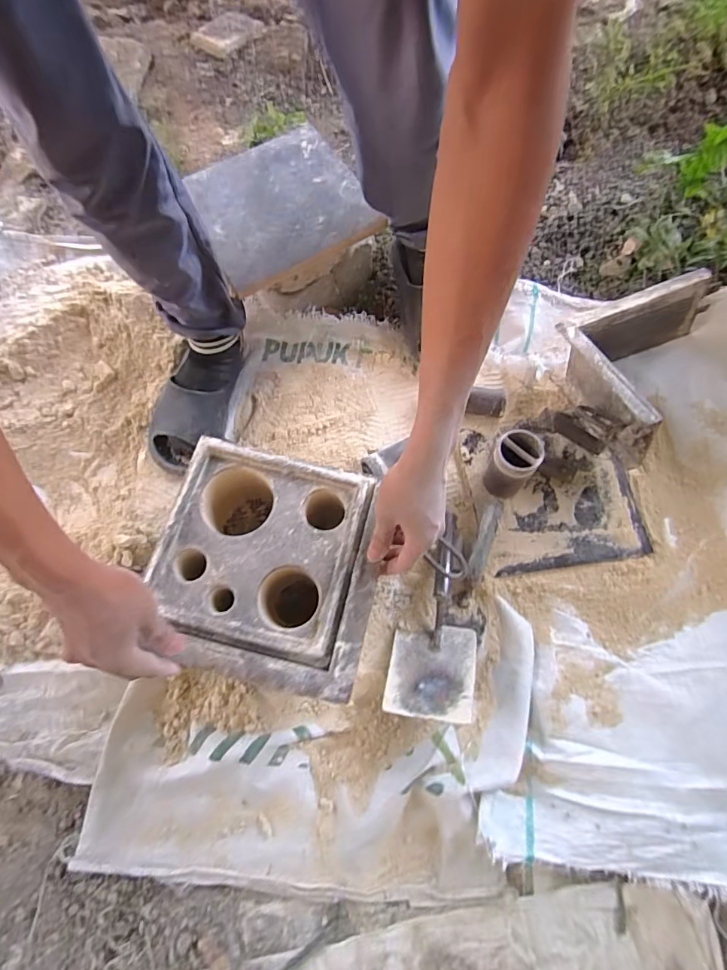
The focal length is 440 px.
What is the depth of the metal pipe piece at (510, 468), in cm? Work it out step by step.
Edges: (512, 429), (512, 496)
Real size ≈ 9.6 cm
Apparent size = 496 - 429 = 67 px
Depth = focal length × real size / apparent size = 440 × 9.6 / 67 = 63.0 cm
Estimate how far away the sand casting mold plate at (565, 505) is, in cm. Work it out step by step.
Edges: (463, 542), (651, 542)
Real size ≈ 28.6 cm
Apparent size = 651 - 463 = 188 px
Depth = focal length × real size / apparent size = 440 × 28.6 / 188 = 66.9 cm
